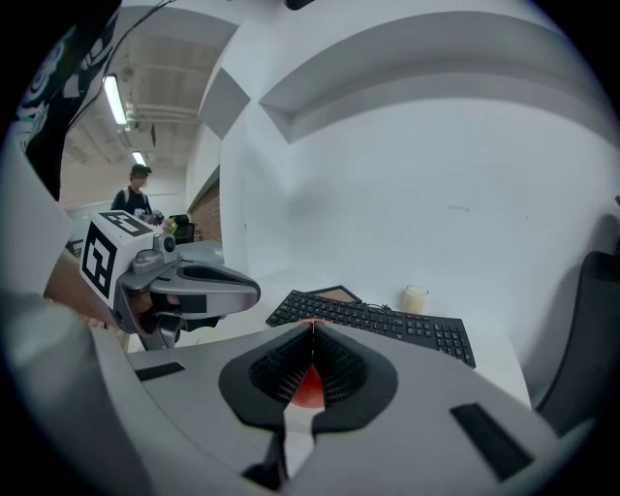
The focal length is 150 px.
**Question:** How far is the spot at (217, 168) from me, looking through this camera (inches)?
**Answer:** About 39.8 inches.

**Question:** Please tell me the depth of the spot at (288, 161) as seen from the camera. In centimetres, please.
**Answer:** Looks like 60.4 centimetres.

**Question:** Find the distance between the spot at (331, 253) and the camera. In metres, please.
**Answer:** Roughly 0.535 metres.

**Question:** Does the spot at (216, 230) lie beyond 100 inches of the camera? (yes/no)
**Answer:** no

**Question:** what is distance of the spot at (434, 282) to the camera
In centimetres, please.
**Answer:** It's roughly 31.7 centimetres from the lens.

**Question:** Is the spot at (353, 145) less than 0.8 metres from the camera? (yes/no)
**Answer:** yes

